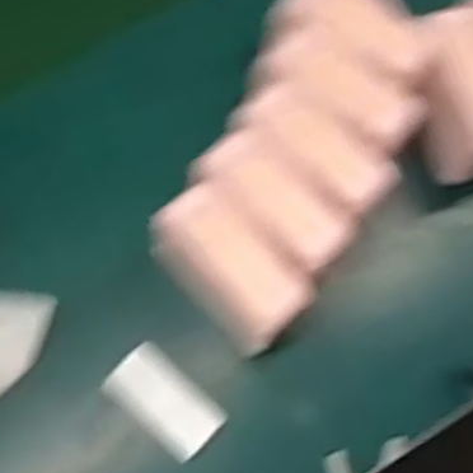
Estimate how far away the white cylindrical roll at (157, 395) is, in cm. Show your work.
Opposite edges: (121, 360), (209, 441)
Physical size ≈ 9.8 cm
Size in the image = sqrt((209 - 121)^2 + (441 - 360)^2) = 120 px
Focal length ≈ 870 px
Distance = focal length * physical size / size in the image = 870 * 9.8 / 120 = 71.0 cm
